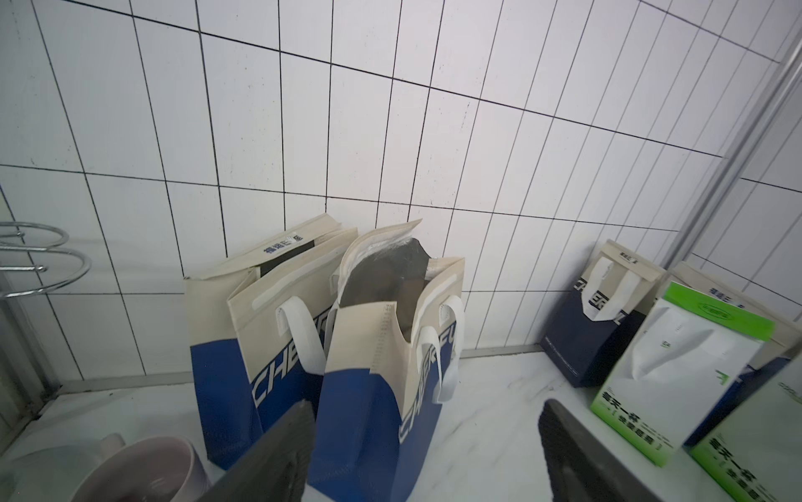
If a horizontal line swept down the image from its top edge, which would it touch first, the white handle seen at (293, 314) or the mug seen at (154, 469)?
the white handle
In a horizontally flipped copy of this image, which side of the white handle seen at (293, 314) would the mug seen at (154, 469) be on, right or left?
right
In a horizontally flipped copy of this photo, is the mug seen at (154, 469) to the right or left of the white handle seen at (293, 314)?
right
